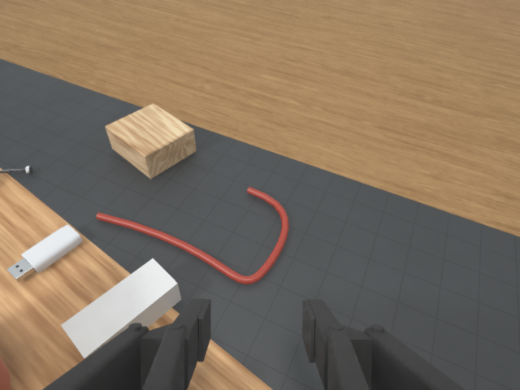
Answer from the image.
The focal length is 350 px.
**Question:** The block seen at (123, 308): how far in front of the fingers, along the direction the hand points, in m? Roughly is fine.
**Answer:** roughly 0.04 m

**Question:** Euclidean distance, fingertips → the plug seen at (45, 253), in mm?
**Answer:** roughly 168 mm

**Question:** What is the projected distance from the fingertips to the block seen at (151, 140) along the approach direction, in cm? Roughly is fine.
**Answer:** roughly 14 cm

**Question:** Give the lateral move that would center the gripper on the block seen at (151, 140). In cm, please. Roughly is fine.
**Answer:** 9 cm left

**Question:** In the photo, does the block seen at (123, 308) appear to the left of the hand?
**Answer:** yep

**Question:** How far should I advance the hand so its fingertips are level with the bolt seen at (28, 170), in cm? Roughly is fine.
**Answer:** roughly 14 cm

